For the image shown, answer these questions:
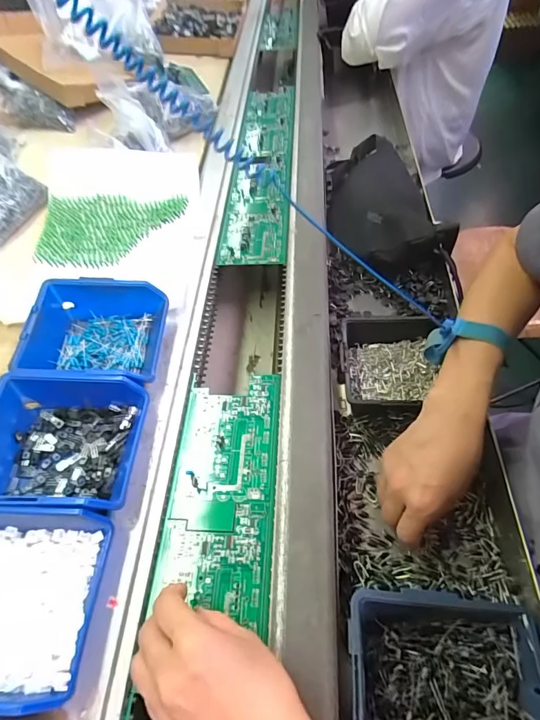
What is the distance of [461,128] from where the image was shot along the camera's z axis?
1.006m

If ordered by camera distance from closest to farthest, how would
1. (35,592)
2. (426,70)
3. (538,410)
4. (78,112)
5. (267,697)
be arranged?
(267,697)
(538,410)
(35,592)
(78,112)
(426,70)

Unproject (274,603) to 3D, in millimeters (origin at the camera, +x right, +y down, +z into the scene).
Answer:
(3, 185, 316)

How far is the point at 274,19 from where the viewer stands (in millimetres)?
1014

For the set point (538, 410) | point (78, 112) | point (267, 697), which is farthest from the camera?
point (78, 112)

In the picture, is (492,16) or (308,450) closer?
(308,450)

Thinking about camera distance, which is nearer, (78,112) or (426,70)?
(78,112)

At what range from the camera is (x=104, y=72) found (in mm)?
918

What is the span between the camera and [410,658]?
1.049ft

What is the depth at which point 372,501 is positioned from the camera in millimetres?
402

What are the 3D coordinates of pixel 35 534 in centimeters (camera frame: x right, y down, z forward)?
(-18.9, 14.1, 33.5)

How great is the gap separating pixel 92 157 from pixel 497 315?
0.607 metres

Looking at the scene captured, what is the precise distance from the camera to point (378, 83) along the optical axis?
92.0 cm

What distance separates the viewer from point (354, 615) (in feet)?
0.978

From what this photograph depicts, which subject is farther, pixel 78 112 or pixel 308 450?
pixel 78 112

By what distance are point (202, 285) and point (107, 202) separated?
0.710ft

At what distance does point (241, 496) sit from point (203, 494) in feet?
0.113

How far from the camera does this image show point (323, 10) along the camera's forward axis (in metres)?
1.031

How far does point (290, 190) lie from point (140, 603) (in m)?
0.544

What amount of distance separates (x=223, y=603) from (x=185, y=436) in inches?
5.87

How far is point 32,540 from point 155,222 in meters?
0.419

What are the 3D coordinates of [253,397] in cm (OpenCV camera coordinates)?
(-1.7, 3.9, 42.3)

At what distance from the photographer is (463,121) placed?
3.234ft
